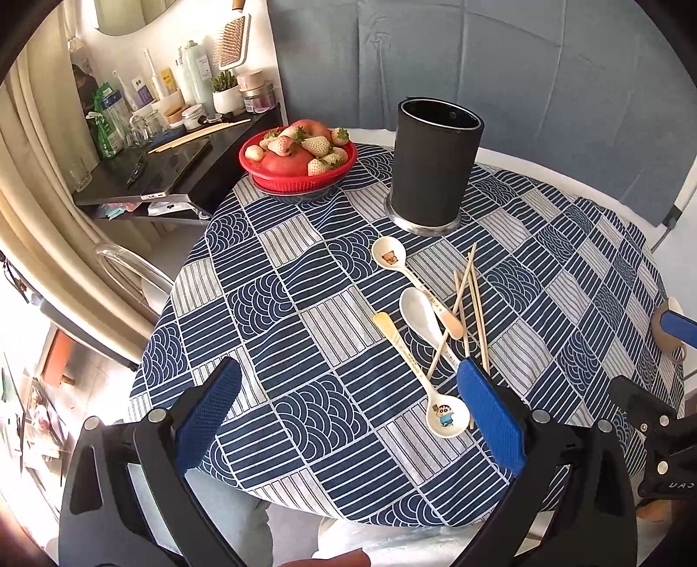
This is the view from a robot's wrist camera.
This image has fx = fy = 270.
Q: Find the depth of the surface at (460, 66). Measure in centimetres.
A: 35.1
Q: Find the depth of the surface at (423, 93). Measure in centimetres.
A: 42.8
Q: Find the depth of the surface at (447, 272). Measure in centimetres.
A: 32.3
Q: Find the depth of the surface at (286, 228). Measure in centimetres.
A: 36.5
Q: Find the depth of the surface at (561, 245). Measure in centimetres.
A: 34.4
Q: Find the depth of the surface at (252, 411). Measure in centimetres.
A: 23.6
